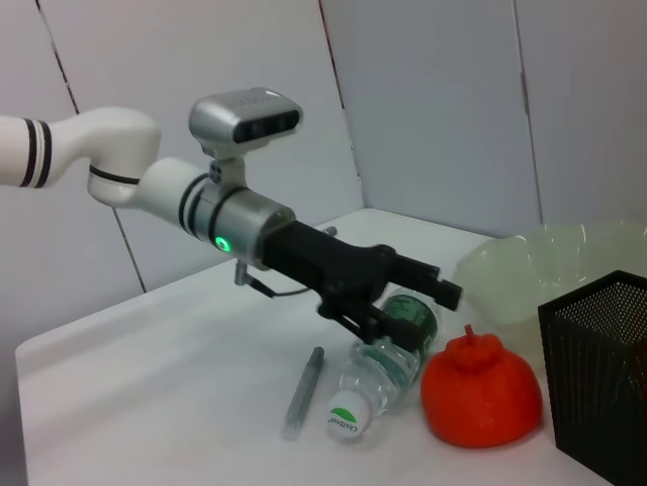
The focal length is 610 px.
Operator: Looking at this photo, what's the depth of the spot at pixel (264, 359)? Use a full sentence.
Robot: The spot at pixel (264, 359) is at a depth of 64.4 centimeters.
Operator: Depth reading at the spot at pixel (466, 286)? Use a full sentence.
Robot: The distance from the camera to the spot at pixel (466, 286) is 59.6 centimeters.
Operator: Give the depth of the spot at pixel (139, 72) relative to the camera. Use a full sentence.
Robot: From the lens, the spot at pixel (139, 72) is about 87.6 centimeters away.
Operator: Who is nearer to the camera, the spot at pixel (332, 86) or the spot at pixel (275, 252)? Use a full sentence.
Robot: Comparing how far the spot at pixel (332, 86) and the spot at pixel (275, 252) are from the camera, the nearer is the spot at pixel (275, 252).
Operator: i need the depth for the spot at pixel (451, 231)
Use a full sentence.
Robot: The range from the camera to the spot at pixel (451, 231) is 87.6 centimeters.
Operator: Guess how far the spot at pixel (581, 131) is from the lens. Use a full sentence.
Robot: From the lens, the spot at pixel (581, 131) is about 63.9 centimeters away.
